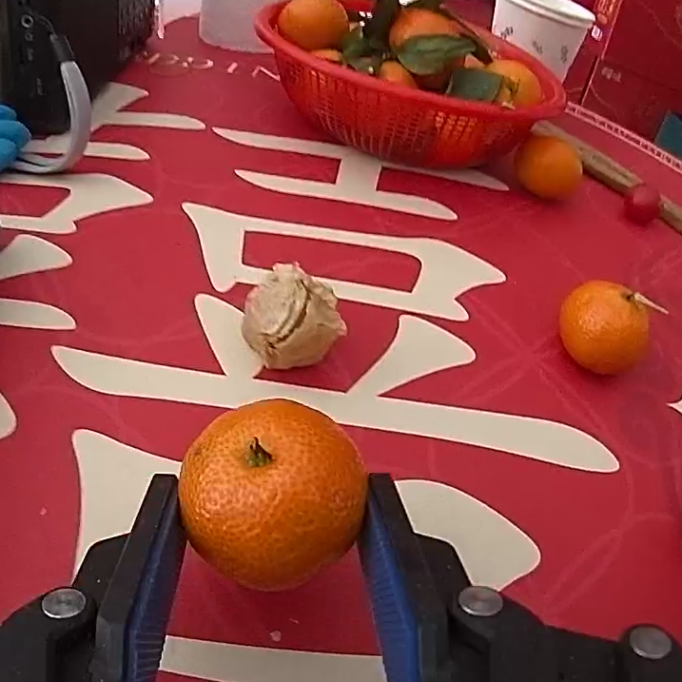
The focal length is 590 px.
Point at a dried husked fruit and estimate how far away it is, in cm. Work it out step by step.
Location: (290, 317)
Endpoints: (256, 355), (323, 281)
Apparent size = √((323 − 256)² + (355 − 281)²) = 100 px
Physical size ≈ 2.8 cm
Distance from the camera = focal length × physical size / apparent size = 590 × 2.8 / 100 = 16.5 cm
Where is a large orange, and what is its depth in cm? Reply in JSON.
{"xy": [271, 493], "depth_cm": 9.7}
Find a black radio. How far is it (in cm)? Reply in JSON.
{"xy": [83, 10], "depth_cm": 23.9}
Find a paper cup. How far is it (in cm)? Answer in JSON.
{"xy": [542, 34], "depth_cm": 30.1}
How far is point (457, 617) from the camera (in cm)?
7.3
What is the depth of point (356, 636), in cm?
12.7
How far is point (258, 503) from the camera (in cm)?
9.6
